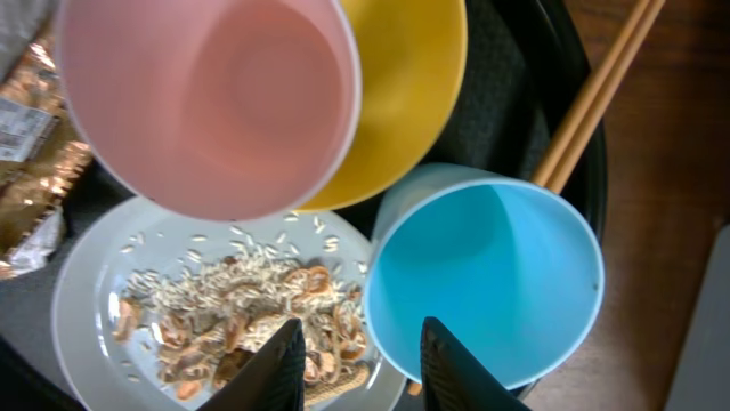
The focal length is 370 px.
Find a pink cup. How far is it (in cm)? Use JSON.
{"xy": [213, 83], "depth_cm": 15.2}
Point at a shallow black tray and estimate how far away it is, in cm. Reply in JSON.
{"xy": [528, 69], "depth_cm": 17.5}
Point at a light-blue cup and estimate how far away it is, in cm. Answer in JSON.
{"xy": [487, 262], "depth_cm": 17.9}
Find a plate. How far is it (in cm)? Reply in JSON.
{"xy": [99, 361], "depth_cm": 20.6}
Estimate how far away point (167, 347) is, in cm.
20.4
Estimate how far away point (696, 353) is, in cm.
22.3
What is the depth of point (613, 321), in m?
0.224
